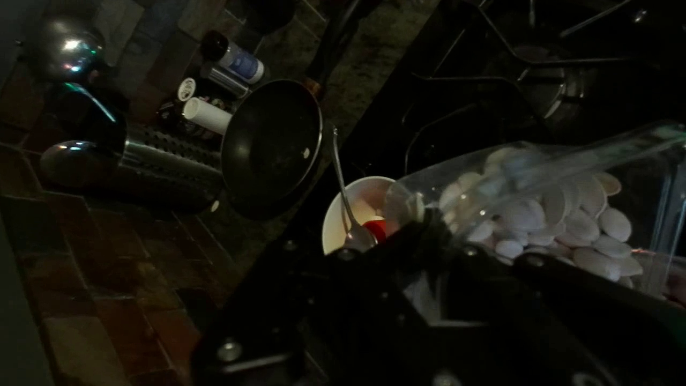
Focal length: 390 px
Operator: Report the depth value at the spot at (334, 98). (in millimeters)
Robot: 597 mm
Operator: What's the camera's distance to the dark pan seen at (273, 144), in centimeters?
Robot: 64.3 cm
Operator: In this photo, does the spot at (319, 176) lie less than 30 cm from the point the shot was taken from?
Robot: no
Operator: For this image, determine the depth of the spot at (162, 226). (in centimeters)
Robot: 61.1 cm
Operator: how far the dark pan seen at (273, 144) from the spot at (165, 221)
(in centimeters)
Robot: 21.1 cm
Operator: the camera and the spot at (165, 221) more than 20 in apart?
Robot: yes
